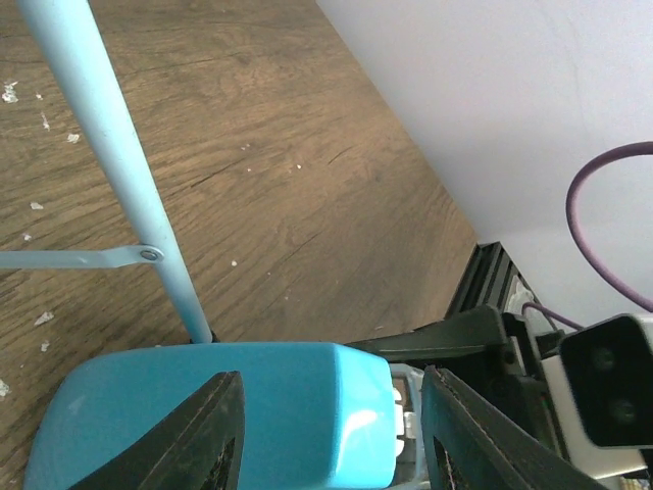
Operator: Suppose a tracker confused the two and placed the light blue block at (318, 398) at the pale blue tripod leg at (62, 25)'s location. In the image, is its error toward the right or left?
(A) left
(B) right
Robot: A
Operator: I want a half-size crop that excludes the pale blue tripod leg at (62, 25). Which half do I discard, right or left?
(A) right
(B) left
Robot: B
